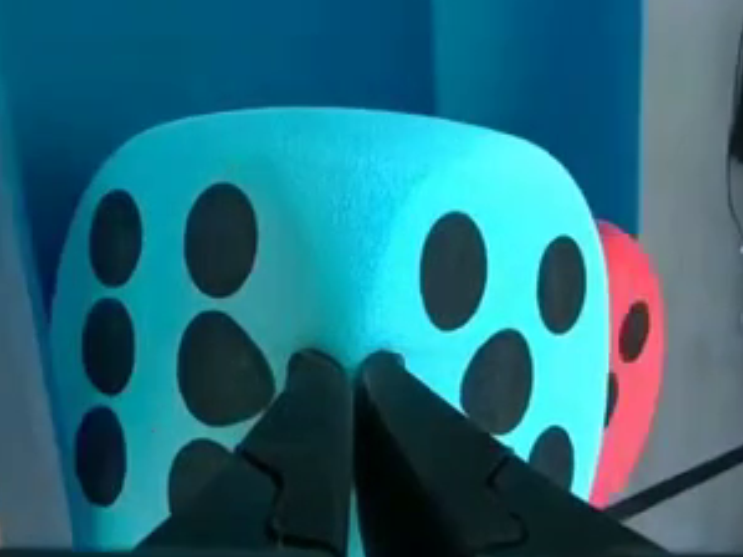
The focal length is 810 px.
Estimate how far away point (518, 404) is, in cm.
12.9
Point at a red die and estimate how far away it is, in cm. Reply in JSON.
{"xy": [632, 282], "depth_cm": 21.1}
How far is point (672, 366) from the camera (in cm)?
239.7
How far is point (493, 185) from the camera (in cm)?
12.4
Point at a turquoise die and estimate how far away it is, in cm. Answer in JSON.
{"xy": [351, 232], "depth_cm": 11.1}
